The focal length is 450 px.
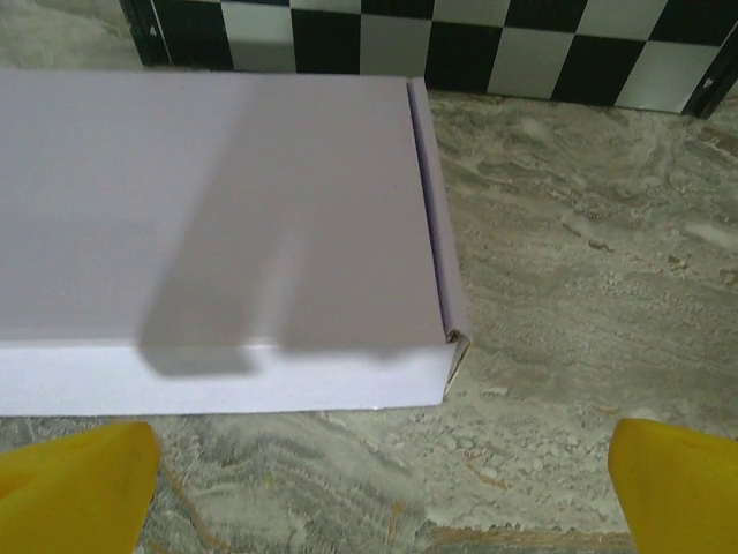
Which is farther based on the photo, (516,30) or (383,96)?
(516,30)

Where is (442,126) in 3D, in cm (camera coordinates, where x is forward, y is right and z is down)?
(25.9, 3.9, -8.7)

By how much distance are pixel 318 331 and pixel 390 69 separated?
203 millimetres

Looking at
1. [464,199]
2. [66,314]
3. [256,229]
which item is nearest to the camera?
[66,314]

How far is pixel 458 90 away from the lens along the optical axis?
28.1 centimetres

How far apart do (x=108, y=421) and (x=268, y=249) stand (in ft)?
0.264

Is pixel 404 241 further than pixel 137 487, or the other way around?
pixel 404 241

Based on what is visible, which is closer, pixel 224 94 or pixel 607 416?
pixel 607 416

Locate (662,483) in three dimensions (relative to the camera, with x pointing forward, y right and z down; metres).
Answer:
(0.077, 0.049, 0.035)

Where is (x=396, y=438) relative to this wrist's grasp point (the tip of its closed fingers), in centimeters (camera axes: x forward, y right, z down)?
(6.0, 0.6, 1.9)

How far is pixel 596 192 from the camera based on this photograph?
23.2 cm

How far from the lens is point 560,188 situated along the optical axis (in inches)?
9.14

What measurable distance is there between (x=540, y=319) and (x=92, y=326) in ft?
0.517

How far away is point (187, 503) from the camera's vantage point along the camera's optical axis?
0.451ft

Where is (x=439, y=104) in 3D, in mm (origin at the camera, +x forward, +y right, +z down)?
(273, 39, -105)

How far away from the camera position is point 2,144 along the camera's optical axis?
171 mm

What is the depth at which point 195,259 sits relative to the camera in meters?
0.143

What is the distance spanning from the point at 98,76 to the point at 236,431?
16.9cm

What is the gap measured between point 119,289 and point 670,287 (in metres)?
0.215

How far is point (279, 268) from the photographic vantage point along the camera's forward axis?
0.143 metres

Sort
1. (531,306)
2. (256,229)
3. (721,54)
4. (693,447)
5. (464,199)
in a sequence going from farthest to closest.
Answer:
(721,54), (464,199), (531,306), (256,229), (693,447)

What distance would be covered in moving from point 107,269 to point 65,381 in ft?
0.118

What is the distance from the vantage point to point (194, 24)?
263 mm

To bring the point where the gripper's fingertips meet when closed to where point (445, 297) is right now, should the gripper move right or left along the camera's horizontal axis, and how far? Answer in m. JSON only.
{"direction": "right", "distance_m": 0.020}

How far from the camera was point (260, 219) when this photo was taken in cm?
15.4

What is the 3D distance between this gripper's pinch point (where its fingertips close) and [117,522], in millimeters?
50

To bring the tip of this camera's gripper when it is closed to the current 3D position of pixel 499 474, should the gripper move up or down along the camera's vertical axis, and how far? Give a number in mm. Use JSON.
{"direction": "down", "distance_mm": 29}
